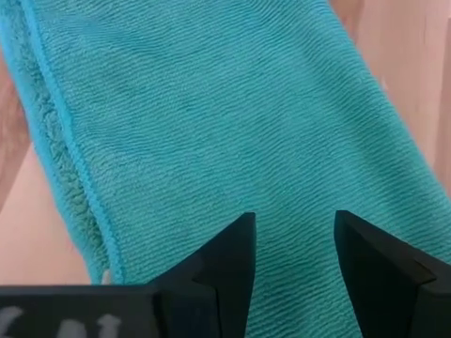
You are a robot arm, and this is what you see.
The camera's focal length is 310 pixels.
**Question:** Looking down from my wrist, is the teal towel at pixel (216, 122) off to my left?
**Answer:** Yes.

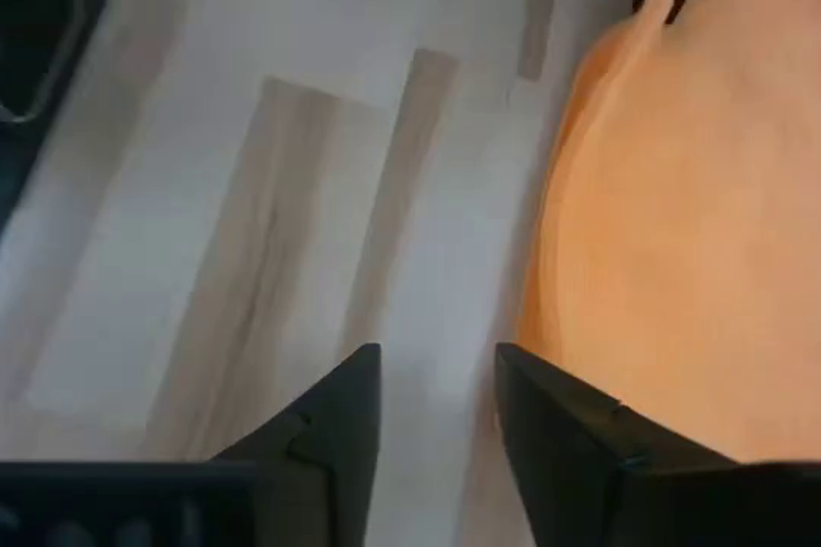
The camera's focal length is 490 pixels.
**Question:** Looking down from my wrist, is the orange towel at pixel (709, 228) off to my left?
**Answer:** No.

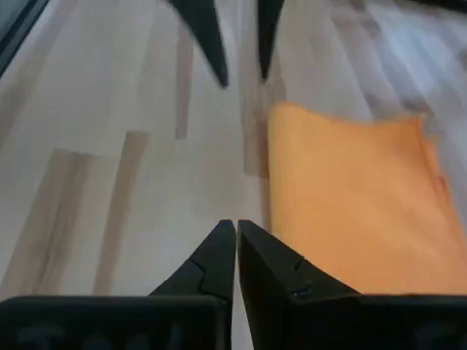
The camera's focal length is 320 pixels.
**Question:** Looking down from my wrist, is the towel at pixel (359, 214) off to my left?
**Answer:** No.

